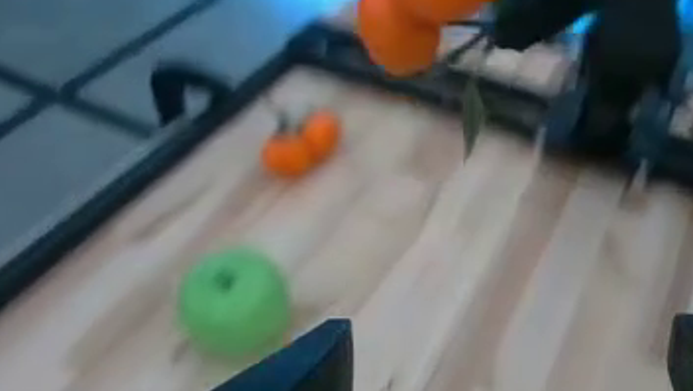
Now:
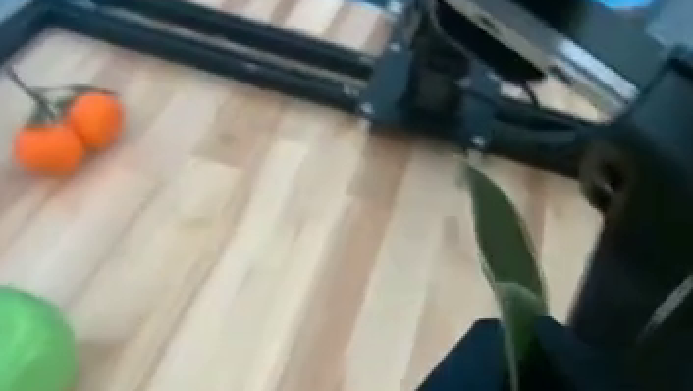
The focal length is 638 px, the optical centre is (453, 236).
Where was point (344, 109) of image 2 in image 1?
[522, 138]
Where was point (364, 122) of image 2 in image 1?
[537, 152]
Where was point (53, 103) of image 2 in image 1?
[292, 121]
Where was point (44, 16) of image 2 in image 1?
[292, 57]
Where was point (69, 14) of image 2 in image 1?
[310, 56]
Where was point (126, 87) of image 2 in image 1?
[346, 113]
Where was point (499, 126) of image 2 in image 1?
[666, 156]
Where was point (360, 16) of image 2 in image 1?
[544, 58]
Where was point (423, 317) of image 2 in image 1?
[575, 317]
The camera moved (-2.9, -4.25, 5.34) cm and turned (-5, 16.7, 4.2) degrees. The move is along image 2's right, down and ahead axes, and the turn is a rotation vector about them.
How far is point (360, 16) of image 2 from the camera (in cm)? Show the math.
Match in image 1: (544, 58)
Lens distortion: small
Without the rotation = (544, 58) rotated by (5, -16.7, -4.2) degrees = (341, -4)
Parallax in y = -4 - 16 = -20 px
Pixels from centre = -4 - 236 = -240 px
Depth = (focal length * move down - pixels from centre * move ahead) / parallax = (638 * (-4.25) - (-240) * 5.34) / (-20) = (-2711.5 - (-1281.6)) / (-20) = -1429.9 / (-20) = 71.5 cm
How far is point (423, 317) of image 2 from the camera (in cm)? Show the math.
Match in image 1: (575, 317)
Lens distortion: small
Without the rotation = (575, 317) rotated by (5, -16.7, -4.2) degrees = (391, 258)
Parallax in y = 258 - 317 = -59 px
Pixels from centre = 258 - 236 = 22 px
Depth = (focal length * move down - pixels from centre * move ahead) / parallax = (638 * (-4.25) - 22 * 5.34) / (-59) = (-2711.5 - 117.48) / (-59) = -2828.98 / (-59) = 47.9 cm
